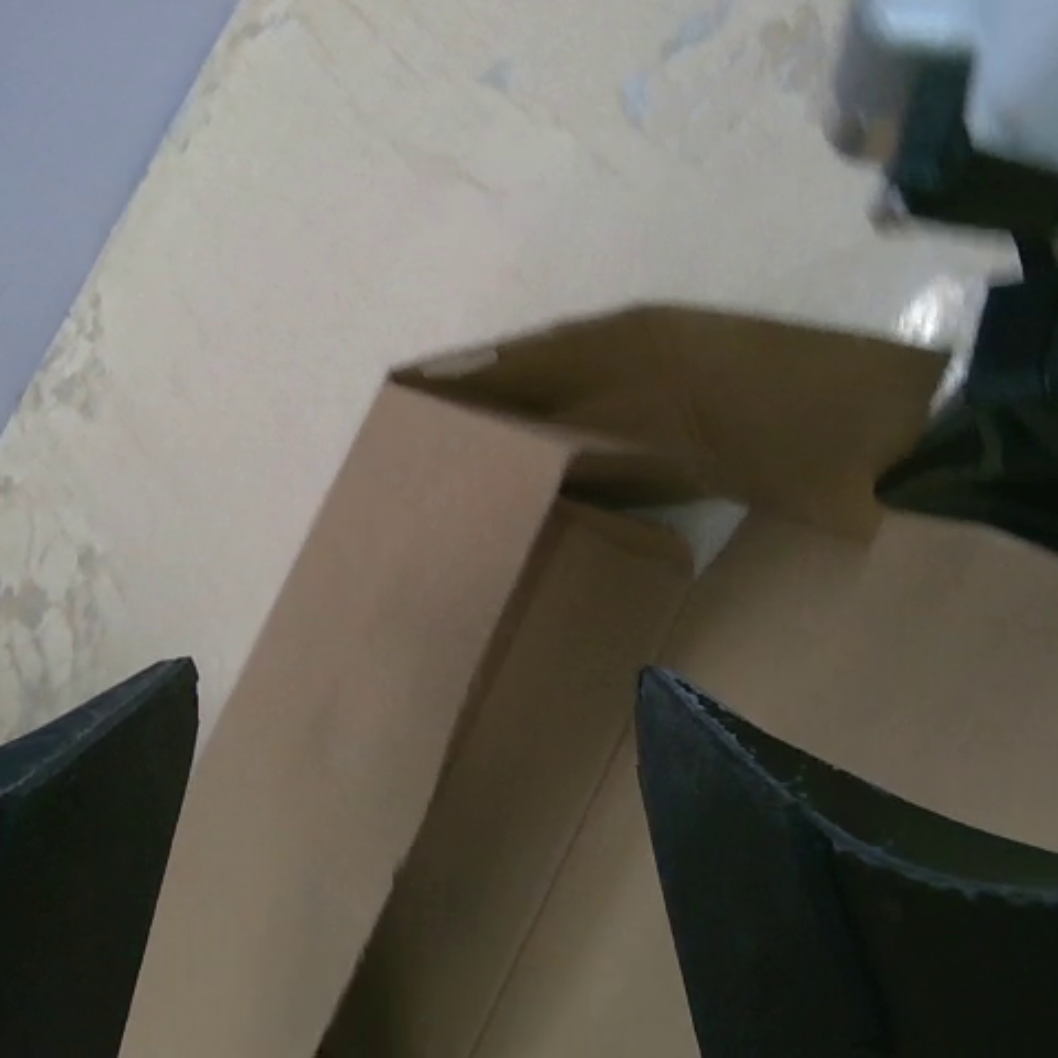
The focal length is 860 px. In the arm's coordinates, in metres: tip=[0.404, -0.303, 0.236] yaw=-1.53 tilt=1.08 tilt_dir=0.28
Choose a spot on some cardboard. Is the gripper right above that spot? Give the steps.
Cardboard: at (380, 721)
Where the gripper would land: (651, 688)
Offset right in the picture ≈ -0.028 m
Offset up in the picture ≈ -0.008 m
Picture right, in the arm's axes = (cos(yaw), sin(yaw)) = (cos(-1.53), sin(-1.53)) = (0.041, -0.999)
Picture up, in the arm's axes = (-sin(yaw), cos(yaw)) = (0.999, 0.041)
Move = offset right × picture right + offset up × picture up = -0.028 × (0.041, -0.999) + (-0.008) × (0.999, 0.041) = (-0.009, 0.028) m
New position = tip + move = (0.404, -0.303) + (-0.009, 0.028) = (0.395, -0.275) m
Length of the move = √((-0.009)² + 0.028²) = 0.029 m
Lined up (within 0.02 m)? 0.029 ≥ 0.02, so no
